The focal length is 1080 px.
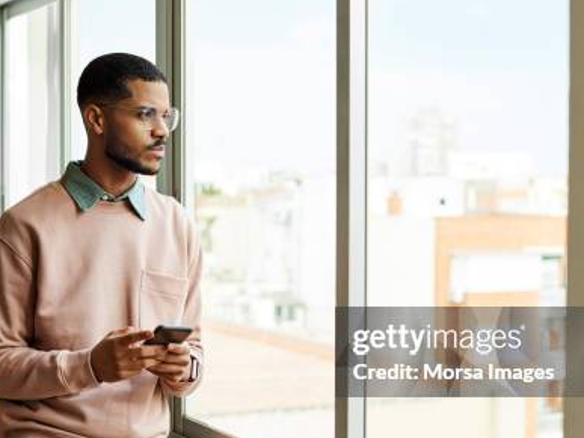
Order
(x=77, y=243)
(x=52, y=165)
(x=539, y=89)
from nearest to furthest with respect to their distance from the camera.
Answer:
1. (x=539, y=89)
2. (x=77, y=243)
3. (x=52, y=165)

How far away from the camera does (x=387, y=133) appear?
6.97ft

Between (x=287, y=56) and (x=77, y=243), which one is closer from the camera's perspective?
(x=77, y=243)

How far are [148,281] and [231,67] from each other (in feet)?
2.62

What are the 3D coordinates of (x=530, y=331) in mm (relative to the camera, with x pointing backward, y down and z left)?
(-1774, 183, -388)

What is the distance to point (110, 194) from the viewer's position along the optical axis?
2094mm

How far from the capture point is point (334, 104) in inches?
89.3

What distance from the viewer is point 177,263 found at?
214 centimetres

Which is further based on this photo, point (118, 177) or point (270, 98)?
point (270, 98)

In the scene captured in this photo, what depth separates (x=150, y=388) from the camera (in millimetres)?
2059

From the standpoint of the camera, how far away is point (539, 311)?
68.8 inches

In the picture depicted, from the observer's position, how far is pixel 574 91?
4.74 feet

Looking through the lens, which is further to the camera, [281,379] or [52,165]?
[52,165]

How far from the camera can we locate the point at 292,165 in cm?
244

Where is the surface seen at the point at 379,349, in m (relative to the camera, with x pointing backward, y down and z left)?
(-2.17, 0.26, -0.18)

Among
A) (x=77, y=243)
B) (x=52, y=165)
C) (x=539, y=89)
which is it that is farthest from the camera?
(x=52, y=165)

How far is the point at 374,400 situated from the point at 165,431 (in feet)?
1.39

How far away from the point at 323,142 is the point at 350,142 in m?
0.18

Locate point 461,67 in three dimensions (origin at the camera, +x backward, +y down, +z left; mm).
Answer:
(-1900, -263, -293)

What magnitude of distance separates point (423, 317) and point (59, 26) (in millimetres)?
2216

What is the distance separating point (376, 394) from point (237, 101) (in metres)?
0.88

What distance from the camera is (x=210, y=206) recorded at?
2.81 metres

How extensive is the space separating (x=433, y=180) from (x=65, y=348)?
75 cm
